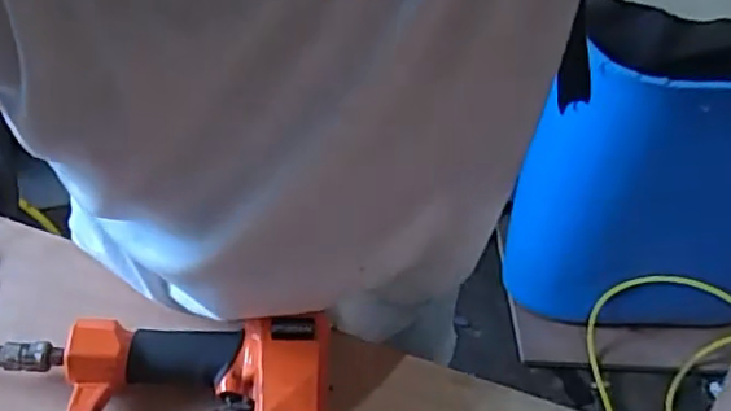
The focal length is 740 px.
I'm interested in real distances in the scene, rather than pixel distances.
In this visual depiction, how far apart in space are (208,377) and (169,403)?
1.30 inches

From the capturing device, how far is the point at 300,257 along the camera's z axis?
407mm

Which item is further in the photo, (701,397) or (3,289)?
(701,397)

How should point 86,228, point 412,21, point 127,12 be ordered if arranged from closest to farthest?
point 127,12 < point 412,21 < point 86,228

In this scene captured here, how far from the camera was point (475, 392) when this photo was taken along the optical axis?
23.33 inches

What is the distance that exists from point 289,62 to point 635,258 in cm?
106.9

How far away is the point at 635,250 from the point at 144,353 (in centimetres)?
89.9

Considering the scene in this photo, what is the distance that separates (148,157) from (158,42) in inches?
2.87

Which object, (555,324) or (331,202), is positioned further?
(555,324)

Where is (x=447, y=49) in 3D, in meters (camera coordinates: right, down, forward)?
(0.029, -0.057, 0.276)

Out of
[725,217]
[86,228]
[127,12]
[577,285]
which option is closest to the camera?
[127,12]

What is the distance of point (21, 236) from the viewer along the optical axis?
2.072 feet

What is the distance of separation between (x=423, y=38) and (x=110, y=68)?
0.111 meters

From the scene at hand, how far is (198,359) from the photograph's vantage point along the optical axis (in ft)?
1.764

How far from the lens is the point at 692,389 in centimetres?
136.0

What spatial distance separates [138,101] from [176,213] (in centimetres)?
10.3

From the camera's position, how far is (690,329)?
4.552ft

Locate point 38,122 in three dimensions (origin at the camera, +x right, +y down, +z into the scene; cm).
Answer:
(-12.8, -3.2, 27.6)

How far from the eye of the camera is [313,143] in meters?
0.315

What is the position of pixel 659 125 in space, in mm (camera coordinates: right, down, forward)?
(416, -116, 1139)

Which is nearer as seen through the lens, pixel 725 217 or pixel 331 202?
pixel 331 202

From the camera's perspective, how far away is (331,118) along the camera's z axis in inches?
11.92

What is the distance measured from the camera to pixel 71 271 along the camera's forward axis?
63.9cm
